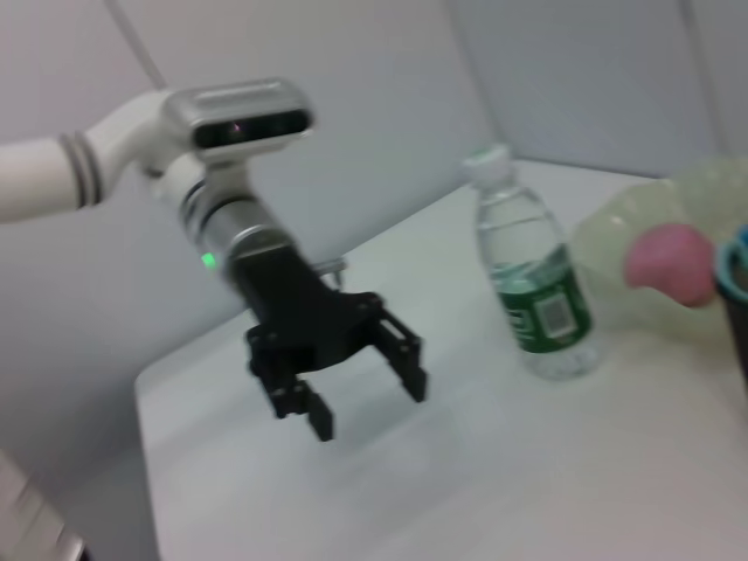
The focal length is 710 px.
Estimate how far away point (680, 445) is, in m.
0.425
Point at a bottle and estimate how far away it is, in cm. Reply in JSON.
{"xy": [532, 286], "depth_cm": 49.0}
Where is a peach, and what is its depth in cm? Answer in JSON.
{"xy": [672, 261], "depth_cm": 51.5}
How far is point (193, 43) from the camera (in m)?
0.845
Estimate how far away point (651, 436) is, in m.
0.441
